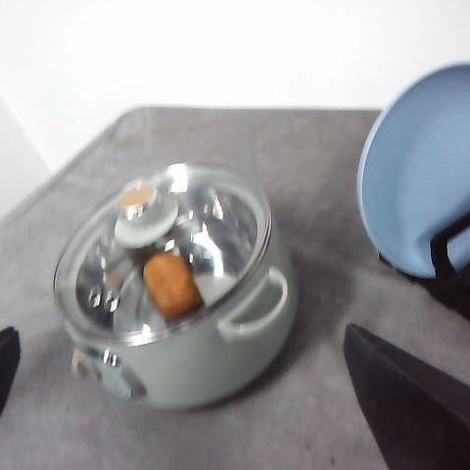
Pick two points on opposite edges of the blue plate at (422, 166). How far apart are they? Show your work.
Physical size ~ 18.7 cm
Edges: (422, 78), (422, 276)
Size in the image = 276 - 78 = 198 px
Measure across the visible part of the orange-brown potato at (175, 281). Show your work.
Physical size ~ 4.8 cm
Edges: (150, 294), (190, 274)
Size in the image = sqrt((190 - 150)**2 + (294 - 274)**2) = 45 px
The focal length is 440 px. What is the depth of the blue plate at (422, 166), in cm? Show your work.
Distance = focal length * physical size / size in the image = 440 * 18.7 / 198 = 41.6 cm
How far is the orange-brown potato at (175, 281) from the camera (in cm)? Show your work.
Distance = focal length * physical size / size in the image = 440 * 4.8 / 45 = 46.9 cm
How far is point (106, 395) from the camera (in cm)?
51.6
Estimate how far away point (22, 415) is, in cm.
53.9
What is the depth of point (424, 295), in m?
0.459
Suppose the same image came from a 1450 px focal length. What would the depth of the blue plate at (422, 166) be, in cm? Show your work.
Distance = focal length * physical size / size in the image = 1450 * 18.7 / 198 = 136.9 cm
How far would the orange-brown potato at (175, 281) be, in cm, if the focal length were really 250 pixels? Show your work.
Distance = focal length * physical size / size in the image = 250 * 4.8 / 45 = 26.7 cm
